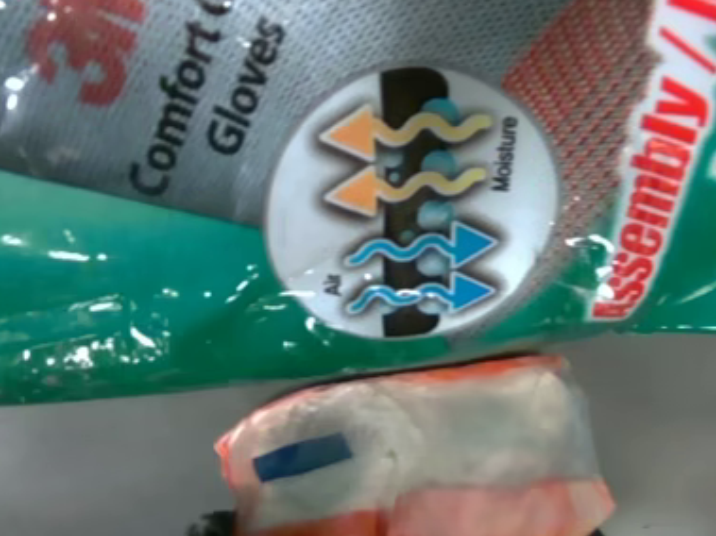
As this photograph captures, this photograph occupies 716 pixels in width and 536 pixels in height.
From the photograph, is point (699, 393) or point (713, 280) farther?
point (699, 393)

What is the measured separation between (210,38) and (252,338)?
32mm

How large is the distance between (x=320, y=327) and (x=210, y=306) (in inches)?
0.47

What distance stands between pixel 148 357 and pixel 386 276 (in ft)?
0.091

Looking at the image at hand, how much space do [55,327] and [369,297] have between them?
0.033 meters

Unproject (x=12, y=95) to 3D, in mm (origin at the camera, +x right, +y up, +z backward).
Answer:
(-29, 15, -55)

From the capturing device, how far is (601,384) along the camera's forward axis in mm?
90

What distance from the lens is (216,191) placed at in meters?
0.061

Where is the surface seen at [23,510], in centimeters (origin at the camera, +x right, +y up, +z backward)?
(-4.5, -3.3, -8.6)

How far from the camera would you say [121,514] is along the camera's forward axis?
0.088 m

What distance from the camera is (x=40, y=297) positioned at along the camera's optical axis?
2.57 inches

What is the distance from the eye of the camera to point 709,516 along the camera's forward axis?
104 millimetres

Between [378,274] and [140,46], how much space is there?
31 millimetres

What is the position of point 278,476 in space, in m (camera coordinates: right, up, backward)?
(-0.009, -0.025, -0.073)

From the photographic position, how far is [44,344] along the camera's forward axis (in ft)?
0.224

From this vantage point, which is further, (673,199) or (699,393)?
(699,393)

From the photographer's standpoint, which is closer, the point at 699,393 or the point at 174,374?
the point at 174,374

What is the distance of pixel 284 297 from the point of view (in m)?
0.068

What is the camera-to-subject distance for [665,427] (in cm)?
9.4

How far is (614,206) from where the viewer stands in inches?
2.54

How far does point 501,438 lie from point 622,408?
0.102 feet
